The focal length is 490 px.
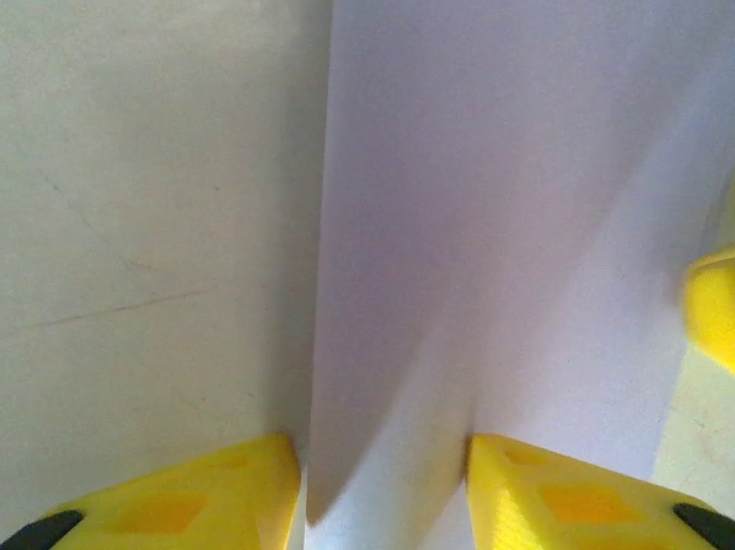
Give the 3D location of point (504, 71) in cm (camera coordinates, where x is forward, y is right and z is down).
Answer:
(8.0, 2.3, -3.4)

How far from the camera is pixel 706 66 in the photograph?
91mm

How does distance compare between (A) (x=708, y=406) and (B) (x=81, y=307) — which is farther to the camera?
(A) (x=708, y=406)

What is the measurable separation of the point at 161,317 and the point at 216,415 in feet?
0.067

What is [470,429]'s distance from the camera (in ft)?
0.321

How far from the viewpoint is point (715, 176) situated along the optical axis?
0.100 metres

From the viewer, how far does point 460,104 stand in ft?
0.259

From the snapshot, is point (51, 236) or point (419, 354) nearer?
point (51, 236)

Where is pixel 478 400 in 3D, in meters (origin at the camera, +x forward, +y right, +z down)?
(0.096, 0.022, 0.025)

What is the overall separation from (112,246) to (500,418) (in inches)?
3.11

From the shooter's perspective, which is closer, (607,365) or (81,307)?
(81,307)

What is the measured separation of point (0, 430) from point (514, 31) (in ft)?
0.339

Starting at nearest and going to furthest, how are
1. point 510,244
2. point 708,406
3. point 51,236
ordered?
point 51,236 → point 510,244 → point 708,406

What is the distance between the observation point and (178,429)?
0.083m

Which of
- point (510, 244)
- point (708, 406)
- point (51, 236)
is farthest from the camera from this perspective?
point (708, 406)

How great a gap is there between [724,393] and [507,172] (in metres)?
0.089

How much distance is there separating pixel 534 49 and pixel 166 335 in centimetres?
7.6

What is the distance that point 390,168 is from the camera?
0.259 feet

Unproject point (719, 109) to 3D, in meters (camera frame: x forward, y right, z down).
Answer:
(0.095, 0.070, -0.033)

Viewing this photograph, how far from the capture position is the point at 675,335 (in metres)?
0.108

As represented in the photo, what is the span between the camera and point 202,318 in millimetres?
78

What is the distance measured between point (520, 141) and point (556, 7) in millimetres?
22

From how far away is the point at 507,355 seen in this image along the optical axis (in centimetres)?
9.6
